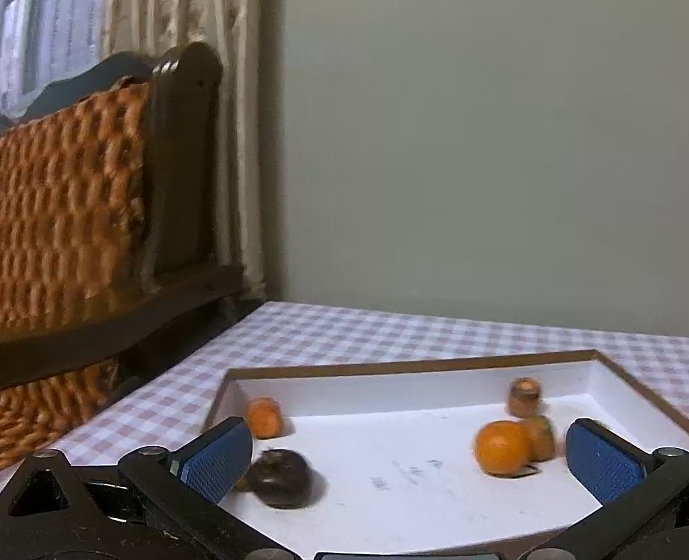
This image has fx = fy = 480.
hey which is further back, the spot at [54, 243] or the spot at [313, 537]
Farther: the spot at [54, 243]

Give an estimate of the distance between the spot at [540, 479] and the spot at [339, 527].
I'd say 14.2 centimeters.

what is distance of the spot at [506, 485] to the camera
Estimated at 29.0 centimeters.

